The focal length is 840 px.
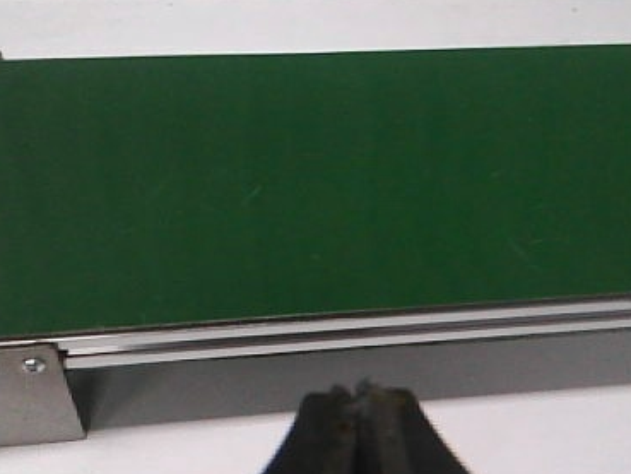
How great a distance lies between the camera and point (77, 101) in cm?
37.2

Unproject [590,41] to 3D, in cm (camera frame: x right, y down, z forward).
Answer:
(17.3, -12.3, 52.5)

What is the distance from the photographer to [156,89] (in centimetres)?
37.9

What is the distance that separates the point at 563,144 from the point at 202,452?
0.20m

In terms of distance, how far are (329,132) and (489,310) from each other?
0.11 meters

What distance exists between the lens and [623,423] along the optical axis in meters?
0.36

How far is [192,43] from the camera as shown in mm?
508

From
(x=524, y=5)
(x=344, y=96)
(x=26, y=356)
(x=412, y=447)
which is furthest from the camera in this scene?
(x=524, y=5)

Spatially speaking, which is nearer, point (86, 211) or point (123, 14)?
point (86, 211)

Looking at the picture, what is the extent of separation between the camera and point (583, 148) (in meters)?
0.37

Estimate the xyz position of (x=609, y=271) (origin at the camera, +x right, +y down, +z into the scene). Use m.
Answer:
(0.114, 0.013, 0.322)

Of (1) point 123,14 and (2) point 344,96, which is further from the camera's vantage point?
(1) point 123,14

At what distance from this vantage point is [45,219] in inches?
12.91

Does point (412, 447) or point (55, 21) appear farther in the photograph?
point (55, 21)

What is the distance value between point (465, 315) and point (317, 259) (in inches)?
2.37

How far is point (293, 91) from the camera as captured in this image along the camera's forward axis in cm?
38.2

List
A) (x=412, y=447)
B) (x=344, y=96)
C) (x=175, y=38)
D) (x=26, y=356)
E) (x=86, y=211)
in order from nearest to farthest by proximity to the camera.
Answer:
(x=412, y=447) < (x=26, y=356) < (x=86, y=211) < (x=344, y=96) < (x=175, y=38)

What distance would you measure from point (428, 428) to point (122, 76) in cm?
31.4

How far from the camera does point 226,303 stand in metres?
0.30

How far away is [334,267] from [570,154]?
123mm

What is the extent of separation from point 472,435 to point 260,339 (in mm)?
108

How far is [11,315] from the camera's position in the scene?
0.980ft

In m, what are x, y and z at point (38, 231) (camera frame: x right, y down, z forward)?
(-0.105, -0.002, 0.324)
